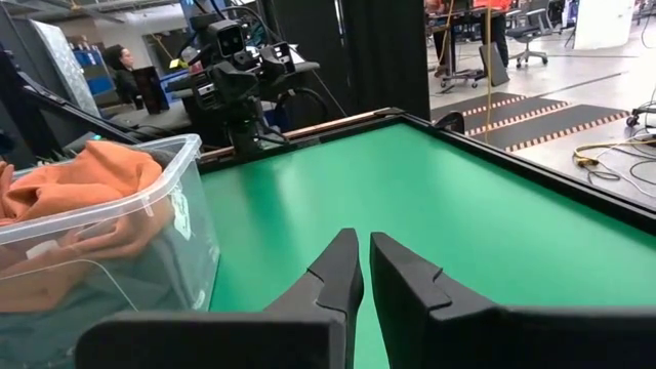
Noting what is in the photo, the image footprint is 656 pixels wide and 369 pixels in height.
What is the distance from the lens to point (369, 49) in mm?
2168

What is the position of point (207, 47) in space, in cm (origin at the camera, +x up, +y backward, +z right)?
(23.5, -56.2, -21.2)

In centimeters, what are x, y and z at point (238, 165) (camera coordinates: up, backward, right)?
(4.6, -73.4, -20.7)

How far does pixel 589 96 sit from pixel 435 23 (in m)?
2.21

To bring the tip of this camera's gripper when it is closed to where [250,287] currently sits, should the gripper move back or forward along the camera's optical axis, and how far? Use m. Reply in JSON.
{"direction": "forward", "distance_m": 0.236}

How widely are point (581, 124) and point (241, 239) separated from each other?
11.022 feet

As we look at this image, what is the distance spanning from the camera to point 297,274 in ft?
1.16

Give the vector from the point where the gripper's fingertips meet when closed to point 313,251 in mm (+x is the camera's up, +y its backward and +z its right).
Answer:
(-57, -279, -33)

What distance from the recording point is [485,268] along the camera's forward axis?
0.31 meters

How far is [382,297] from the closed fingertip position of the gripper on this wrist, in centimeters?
3.0

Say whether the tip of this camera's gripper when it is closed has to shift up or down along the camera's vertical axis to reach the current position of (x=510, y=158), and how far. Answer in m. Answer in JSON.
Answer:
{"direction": "up", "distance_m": 0.059}

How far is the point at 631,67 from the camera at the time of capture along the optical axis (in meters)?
3.94

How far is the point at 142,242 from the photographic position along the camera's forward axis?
25.6cm

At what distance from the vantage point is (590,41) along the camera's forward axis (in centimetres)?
459.6

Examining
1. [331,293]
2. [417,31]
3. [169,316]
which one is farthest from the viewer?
[417,31]

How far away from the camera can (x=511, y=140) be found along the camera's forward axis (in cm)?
281.0

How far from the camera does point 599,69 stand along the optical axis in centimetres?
414.4

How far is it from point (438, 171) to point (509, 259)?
22.5 cm

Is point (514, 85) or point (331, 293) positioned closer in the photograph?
point (331, 293)

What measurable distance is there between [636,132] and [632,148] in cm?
29.5

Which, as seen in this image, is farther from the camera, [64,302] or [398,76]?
[398,76]

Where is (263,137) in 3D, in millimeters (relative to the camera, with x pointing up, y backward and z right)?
(109, -752, -154)

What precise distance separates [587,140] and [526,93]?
150.7 centimetres

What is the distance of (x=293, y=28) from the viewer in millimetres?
2124

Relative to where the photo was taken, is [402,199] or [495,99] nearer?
[402,199]

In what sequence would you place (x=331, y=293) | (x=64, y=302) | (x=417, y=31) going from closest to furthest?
(x=331, y=293) → (x=64, y=302) → (x=417, y=31)

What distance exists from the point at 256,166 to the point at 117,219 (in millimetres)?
467
